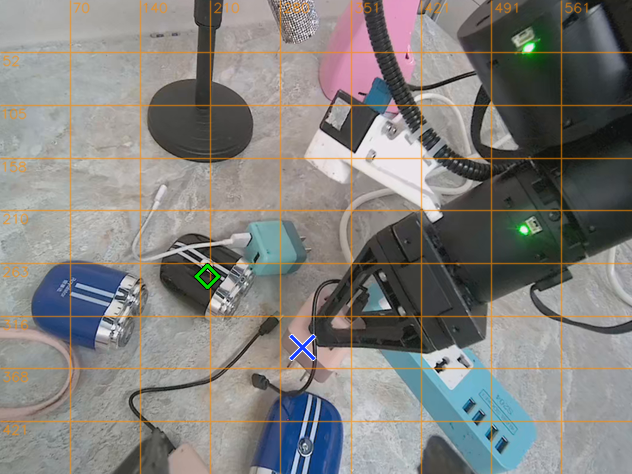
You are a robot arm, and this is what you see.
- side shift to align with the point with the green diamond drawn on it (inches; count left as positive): 2.7
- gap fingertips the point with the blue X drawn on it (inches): 8.7
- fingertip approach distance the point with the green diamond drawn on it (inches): 8.0
